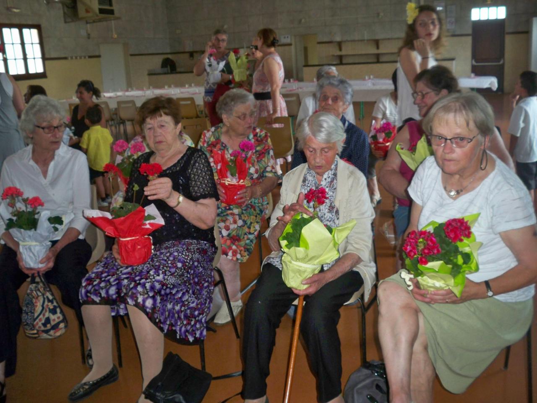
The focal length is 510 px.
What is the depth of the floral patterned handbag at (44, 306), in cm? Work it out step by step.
Endpoints: (32, 276), (61, 335)
Physical span ≈ 33.3 cm
Span in the image = √((61 − 32)² + (335 − 276)²) = 66 px
Depth = focal length × physical span / span in the image = 510 × 33.3 / 66 = 257.3 cm
